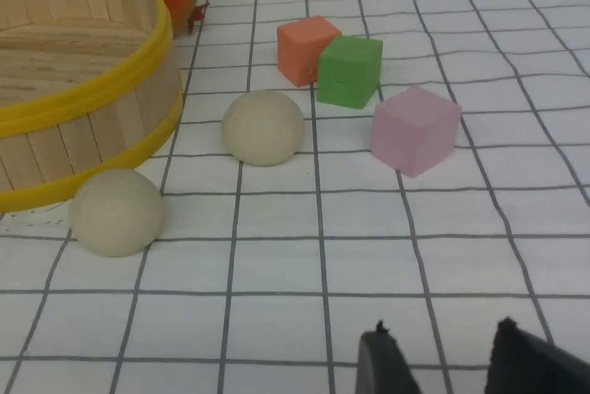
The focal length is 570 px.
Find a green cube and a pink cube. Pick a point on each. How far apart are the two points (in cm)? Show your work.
Green cube: at (348, 70), depth ≈ 38.0 cm
Pink cube: at (415, 131), depth ≈ 31.8 cm
Difference across the image ≈ 5.7 cm
Depth difference = 38.0 − 31.8 = 6.2 cm
Total distance = √(difference across the image² + depth difference²) = √(5.7² + 6.2²) = 8.4 cm
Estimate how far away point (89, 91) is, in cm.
32.4
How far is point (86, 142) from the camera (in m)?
0.340
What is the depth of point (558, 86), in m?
0.365
